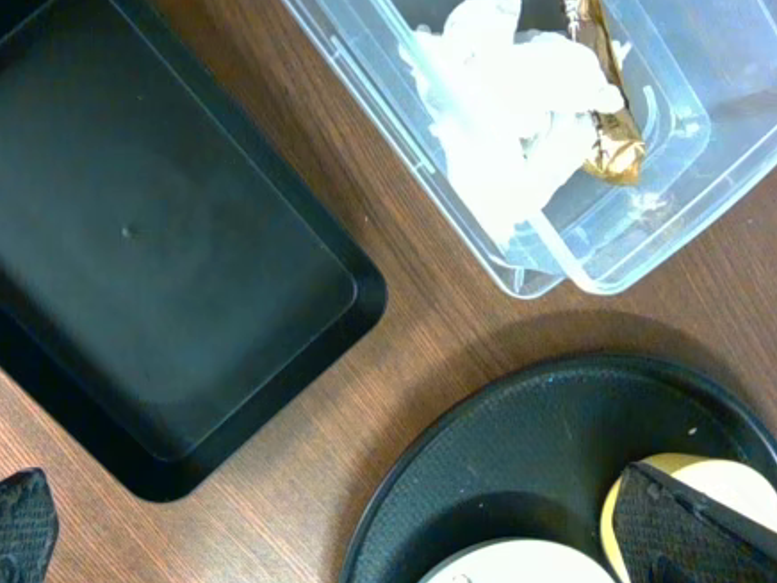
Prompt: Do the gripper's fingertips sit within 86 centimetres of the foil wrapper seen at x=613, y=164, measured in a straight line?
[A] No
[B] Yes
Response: [B]

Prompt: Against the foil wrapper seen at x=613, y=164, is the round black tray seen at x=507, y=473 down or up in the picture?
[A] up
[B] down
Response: [B]

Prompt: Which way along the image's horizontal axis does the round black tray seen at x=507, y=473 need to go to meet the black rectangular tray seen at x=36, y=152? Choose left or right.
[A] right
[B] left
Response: [B]

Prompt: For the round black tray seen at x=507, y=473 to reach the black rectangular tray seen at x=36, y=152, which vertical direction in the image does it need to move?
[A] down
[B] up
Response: [B]

